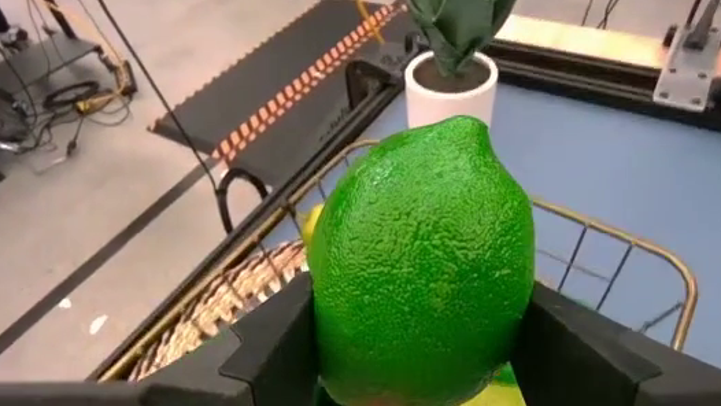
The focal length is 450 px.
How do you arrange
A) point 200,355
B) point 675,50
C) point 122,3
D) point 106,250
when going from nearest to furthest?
point 200,355 → point 675,50 → point 106,250 → point 122,3

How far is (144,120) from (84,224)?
2.133ft

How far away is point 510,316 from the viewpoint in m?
0.087

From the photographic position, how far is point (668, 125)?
47.5cm

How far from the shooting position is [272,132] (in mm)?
1830

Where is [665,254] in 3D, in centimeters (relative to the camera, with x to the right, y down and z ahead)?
(16.9, 2.9, 23.9)

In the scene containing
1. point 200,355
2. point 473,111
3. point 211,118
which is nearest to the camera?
point 200,355

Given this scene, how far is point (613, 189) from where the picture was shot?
0.423 meters

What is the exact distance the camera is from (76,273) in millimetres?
1543

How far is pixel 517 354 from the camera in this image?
0.306 ft

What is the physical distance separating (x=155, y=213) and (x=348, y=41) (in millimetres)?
1299

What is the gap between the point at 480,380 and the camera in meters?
0.092

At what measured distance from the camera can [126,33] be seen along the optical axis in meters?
2.846

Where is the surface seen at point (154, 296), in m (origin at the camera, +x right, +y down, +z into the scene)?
(-0.667, 0.305, 1.436)

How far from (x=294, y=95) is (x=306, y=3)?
110.8 cm

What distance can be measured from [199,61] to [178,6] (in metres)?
0.855

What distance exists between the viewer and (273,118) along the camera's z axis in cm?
192.6

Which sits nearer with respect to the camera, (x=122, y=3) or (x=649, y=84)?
(x=649, y=84)

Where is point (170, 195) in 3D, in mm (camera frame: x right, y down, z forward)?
(-745, -28, 1760)

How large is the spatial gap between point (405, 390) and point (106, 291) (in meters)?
1.647

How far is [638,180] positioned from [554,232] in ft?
0.367

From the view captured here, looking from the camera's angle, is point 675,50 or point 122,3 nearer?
point 675,50

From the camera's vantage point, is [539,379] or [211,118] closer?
[539,379]
